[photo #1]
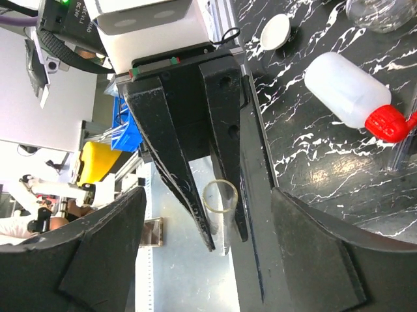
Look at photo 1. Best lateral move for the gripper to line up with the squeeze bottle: right.
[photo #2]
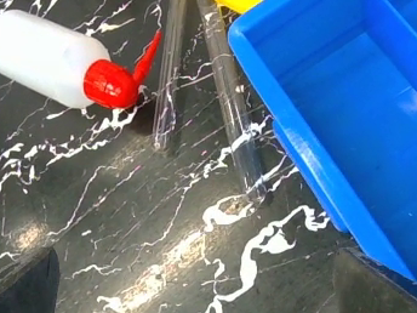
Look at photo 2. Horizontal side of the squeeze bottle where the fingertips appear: right
